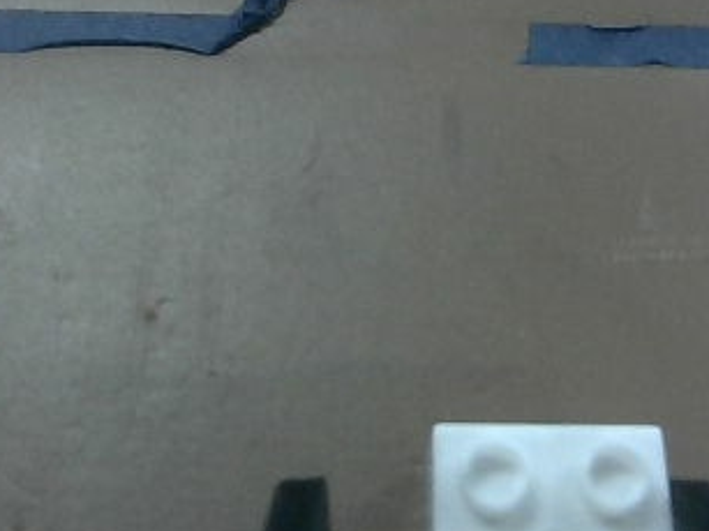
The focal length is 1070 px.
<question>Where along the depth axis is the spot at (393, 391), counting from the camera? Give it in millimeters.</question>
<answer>Roughly 173 mm from the viewpoint.</answer>
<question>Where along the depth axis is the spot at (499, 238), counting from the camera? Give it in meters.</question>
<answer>Maybe 0.185 m.</answer>
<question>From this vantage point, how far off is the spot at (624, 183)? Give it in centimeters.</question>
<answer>That's 19.0 cm.</answer>
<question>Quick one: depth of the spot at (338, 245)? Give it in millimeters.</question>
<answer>Looks like 184 mm.</answer>
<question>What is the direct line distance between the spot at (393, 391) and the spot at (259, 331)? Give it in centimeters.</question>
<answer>Close to 2.4 cm.</answer>
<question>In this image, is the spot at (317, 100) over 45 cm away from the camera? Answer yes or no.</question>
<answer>no</answer>
